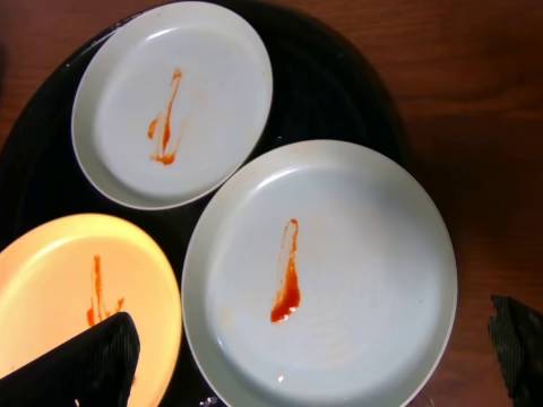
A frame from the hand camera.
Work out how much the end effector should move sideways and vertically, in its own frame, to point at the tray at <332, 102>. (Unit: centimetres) 2.0 cm right, then 2.2 cm up.
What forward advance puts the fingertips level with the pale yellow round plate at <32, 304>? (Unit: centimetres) 16.4 cm.
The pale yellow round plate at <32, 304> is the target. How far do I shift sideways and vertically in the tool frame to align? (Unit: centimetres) 22.5 cm left, then 13.0 cm down.
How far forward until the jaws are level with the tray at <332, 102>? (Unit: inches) 8.9 in.
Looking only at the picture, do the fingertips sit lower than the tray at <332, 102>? Yes.
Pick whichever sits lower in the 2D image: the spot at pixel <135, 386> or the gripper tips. The spot at pixel <135, 386>.
